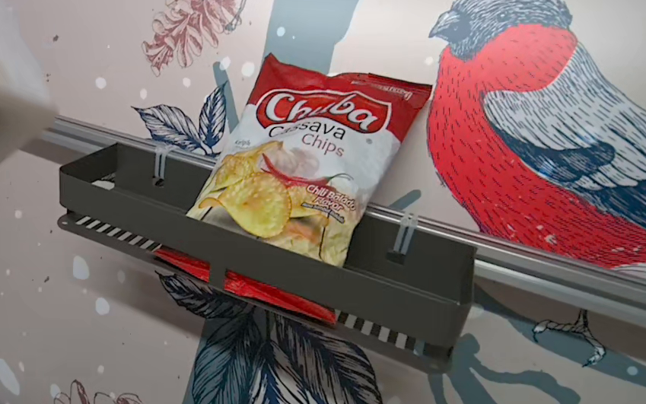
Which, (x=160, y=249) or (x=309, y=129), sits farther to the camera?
(x=309, y=129)

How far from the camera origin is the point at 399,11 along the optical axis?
0.615 m

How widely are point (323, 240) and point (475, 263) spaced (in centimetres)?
15.2

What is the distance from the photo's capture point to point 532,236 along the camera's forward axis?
1.956 ft

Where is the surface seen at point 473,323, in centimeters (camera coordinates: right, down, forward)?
(14.7, 12.0, 60.7)

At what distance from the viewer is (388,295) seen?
1.425 feet

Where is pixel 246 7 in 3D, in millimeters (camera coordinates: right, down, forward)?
(-97, -223, 639)

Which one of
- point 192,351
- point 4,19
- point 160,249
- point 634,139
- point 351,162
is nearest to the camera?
point 4,19

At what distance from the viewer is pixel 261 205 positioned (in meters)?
0.480

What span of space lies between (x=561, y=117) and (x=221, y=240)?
0.353 metres

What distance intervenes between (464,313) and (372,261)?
13.9cm

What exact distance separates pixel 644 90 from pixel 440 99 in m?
0.165

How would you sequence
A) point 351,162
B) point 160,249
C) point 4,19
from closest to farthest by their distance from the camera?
point 4,19 < point 160,249 < point 351,162

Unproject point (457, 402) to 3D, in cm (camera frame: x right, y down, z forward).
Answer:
(13.3, 20.0, 60.9)

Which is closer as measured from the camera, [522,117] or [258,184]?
[258,184]

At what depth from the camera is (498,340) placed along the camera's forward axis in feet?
1.980

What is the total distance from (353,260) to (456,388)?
0.176 meters

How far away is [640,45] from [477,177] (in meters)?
0.168

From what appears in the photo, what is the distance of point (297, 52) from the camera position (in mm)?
630

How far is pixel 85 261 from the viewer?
672 mm

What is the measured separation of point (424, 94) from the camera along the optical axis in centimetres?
59.0

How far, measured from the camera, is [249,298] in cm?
46.2
